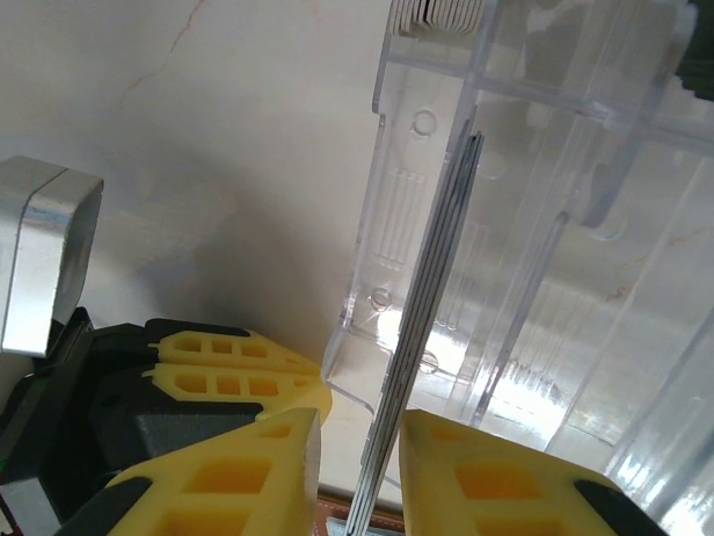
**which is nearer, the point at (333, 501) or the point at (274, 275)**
The point at (274, 275)

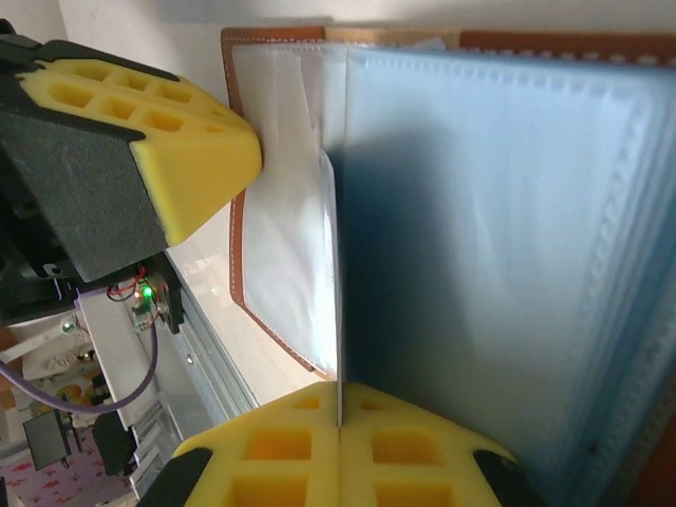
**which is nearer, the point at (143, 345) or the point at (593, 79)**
The point at (593, 79)

